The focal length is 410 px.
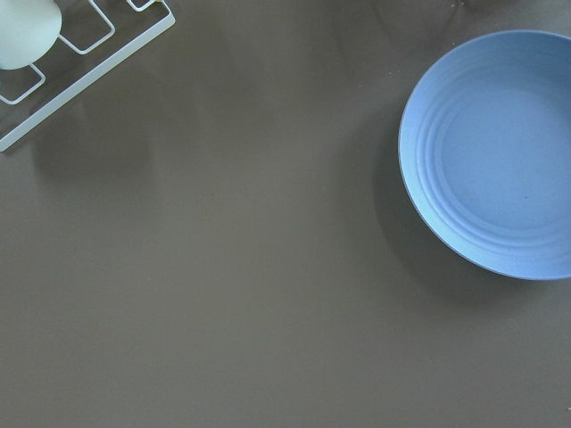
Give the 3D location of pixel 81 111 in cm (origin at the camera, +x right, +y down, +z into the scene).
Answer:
(-21.1, -10.8, 42.7)

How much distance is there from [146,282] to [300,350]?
0.517ft

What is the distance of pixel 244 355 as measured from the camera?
377 millimetres

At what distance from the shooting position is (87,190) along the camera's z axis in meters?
0.41

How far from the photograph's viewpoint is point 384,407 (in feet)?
1.18

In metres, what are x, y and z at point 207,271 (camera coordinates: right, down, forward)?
(-0.074, 0.052, 0.392)

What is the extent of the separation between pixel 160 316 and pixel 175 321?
0.051 feet

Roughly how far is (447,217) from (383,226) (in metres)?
0.06

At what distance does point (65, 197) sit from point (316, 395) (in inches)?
12.10

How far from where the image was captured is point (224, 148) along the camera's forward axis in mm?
409

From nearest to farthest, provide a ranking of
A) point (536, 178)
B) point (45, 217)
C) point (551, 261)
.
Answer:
point (551, 261) → point (536, 178) → point (45, 217)

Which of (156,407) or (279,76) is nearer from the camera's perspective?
(156,407)

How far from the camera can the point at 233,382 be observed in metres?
0.37

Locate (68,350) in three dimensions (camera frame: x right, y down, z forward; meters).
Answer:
(-0.205, 0.127, 0.390)

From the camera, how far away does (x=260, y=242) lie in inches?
15.44

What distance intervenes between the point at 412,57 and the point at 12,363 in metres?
0.49

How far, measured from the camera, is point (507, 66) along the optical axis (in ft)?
1.29

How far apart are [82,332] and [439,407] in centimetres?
33.1

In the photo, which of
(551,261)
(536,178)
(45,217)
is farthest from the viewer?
(45,217)

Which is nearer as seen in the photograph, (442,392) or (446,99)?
(442,392)

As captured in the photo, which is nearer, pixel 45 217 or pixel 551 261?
pixel 551 261

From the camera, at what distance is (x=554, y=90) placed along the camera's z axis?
0.39 metres

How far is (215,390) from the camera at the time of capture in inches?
14.72
